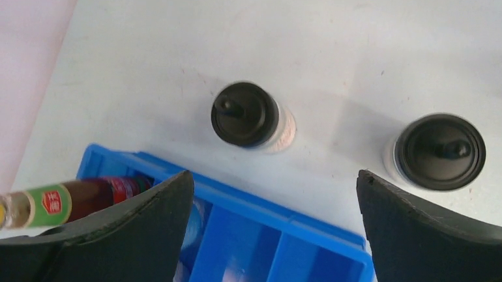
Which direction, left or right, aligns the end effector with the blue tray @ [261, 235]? left
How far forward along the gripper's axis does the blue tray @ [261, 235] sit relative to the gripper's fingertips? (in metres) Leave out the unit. 0.052
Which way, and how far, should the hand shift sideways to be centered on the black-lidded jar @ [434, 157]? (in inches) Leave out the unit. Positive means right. 4.8
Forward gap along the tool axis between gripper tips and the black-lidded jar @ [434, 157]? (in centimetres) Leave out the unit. 4.5
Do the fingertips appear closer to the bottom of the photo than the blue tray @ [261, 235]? no
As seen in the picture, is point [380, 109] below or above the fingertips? above
